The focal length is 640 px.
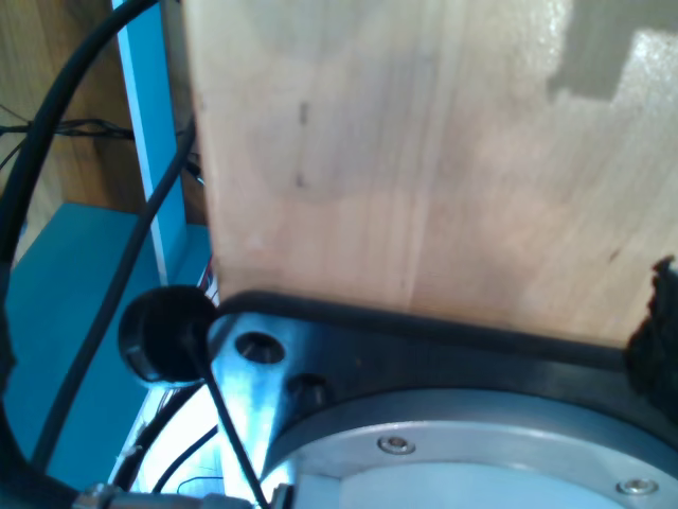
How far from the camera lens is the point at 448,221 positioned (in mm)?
124

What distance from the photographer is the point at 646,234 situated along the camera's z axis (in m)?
0.119

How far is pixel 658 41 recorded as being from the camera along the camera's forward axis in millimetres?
95

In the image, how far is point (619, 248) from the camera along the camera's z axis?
12.2 cm

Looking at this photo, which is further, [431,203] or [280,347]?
[280,347]

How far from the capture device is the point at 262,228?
13.4 centimetres

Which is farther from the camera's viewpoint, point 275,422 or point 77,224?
point 77,224

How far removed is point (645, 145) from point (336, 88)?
0.170 feet

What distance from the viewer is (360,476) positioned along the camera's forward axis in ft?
0.497

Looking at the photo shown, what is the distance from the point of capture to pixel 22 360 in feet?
3.659

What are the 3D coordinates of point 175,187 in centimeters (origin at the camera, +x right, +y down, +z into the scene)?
(-31.8, -14.1, 127.5)

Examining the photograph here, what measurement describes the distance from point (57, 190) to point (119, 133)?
23.9 cm

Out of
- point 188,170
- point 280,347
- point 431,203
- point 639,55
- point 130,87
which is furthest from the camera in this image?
point 188,170

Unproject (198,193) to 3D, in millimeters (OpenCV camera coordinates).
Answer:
(-278, -131, 1304)

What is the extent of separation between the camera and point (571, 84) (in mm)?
102

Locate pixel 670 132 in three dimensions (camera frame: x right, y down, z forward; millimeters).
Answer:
(54, -20, 105)

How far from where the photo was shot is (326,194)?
0.409ft

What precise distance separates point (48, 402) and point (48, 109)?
89.8 cm

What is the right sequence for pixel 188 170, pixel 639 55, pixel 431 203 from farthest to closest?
1. pixel 188 170
2. pixel 431 203
3. pixel 639 55

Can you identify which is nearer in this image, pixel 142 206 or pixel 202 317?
pixel 202 317

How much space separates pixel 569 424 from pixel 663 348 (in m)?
0.024

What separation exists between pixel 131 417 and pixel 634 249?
1.107 metres

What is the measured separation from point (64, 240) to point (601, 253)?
4.342ft
